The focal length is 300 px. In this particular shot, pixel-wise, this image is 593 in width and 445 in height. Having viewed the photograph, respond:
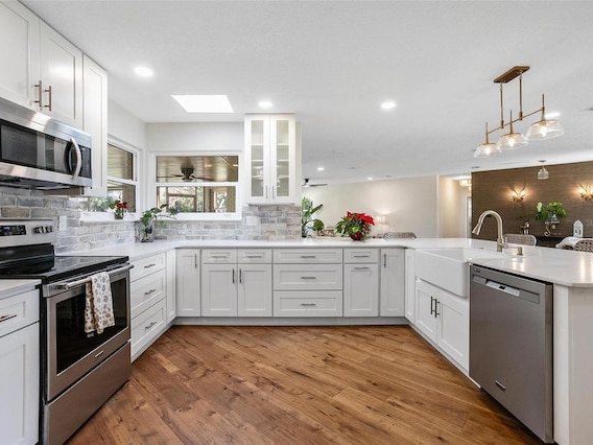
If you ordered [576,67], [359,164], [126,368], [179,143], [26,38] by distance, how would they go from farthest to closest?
[359,164] → [179,143] → [576,67] → [126,368] → [26,38]

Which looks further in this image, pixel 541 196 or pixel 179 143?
pixel 541 196

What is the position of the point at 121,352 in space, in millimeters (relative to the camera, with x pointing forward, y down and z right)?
(2016, 879, -1185)

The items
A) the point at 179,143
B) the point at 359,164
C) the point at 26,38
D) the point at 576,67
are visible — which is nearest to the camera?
the point at 26,38

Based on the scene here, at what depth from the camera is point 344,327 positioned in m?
3.21

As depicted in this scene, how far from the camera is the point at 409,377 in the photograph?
87.2 inches

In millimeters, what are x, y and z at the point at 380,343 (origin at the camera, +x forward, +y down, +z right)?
(2820, 1116, 775)

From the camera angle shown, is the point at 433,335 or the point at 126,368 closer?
the point at 126,368

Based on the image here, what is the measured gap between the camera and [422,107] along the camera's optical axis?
3.29 metres

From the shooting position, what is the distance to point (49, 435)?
1.40m

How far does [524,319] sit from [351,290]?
1.72 metres

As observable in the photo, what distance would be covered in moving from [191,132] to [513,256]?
3.58m

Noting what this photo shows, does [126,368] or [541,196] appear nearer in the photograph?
[126,368]

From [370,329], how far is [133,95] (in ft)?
10.9

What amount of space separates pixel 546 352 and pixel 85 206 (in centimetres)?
345

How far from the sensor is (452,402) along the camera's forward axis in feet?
6.32

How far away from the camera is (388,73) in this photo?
2.51m

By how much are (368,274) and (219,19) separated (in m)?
2.57

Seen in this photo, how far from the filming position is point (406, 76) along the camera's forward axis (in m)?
2.56

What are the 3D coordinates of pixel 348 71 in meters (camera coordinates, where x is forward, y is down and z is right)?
(2.46, -1.22, 0.42)

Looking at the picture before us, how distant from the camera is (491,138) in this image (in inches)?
184

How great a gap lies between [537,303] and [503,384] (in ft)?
1.87

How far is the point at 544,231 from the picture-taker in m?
7.69
